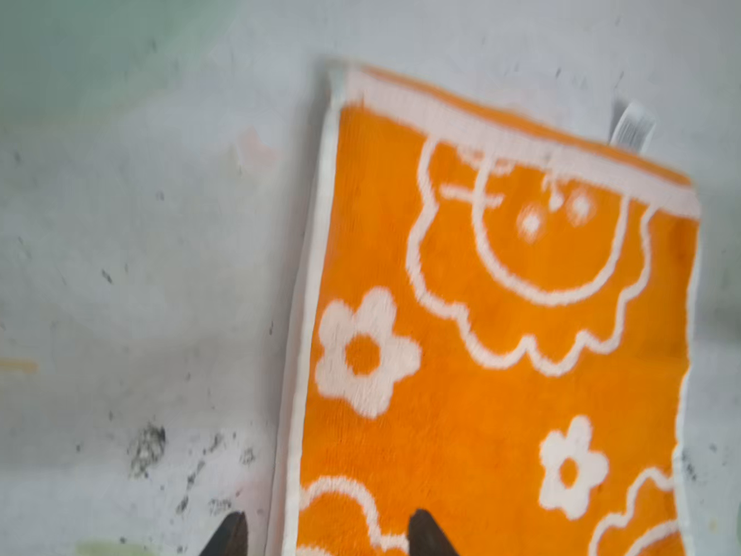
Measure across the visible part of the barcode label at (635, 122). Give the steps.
Actual span ≈ 2.7 cm
Edges: (625, 148), (642, 107)
Span in pixels = √((642 - 625)² + (148 - 107)²) = 44 px
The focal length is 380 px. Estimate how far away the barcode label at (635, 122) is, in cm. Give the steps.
Depth = focal length · actual span / span in pixels = 380 · 2.7 / 44 = 23.3 cm
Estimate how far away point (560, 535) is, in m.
0.200
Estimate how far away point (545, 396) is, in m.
0.195
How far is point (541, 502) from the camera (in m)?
0.195
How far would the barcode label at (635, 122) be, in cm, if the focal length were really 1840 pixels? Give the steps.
Depth = focal length · actual span / span in pixels = 1840 · 2.7 / 44 = 112.9 cm
